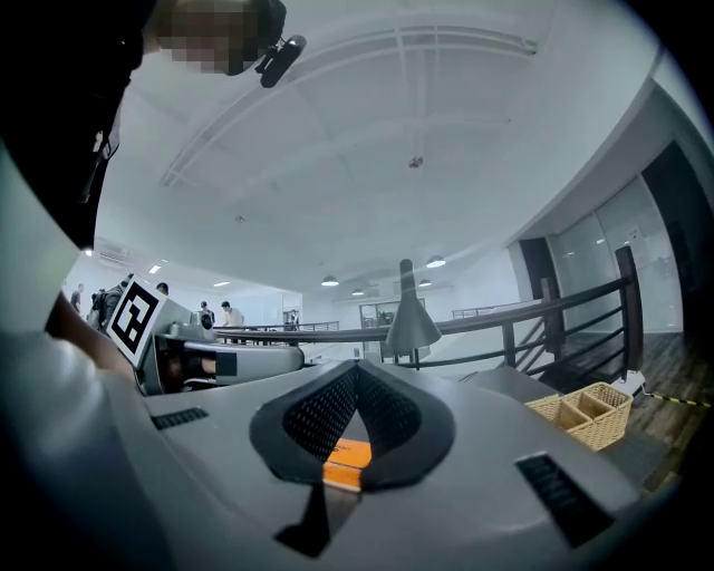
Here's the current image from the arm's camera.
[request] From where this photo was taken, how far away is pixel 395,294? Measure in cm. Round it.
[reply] 711
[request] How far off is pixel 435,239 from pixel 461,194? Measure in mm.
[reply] 2020
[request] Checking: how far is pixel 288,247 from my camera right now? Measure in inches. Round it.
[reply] 197
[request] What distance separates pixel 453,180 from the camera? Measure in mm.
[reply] 2963
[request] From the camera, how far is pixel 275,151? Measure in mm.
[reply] 2131
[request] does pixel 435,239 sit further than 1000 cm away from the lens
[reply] No.
